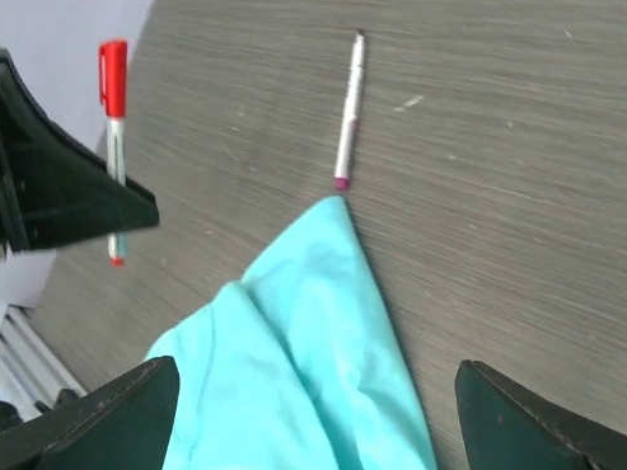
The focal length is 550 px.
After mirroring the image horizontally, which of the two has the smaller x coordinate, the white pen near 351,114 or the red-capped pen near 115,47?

the white pen

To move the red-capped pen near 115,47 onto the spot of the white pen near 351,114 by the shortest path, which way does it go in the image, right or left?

right

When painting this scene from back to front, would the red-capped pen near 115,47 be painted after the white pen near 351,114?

yes

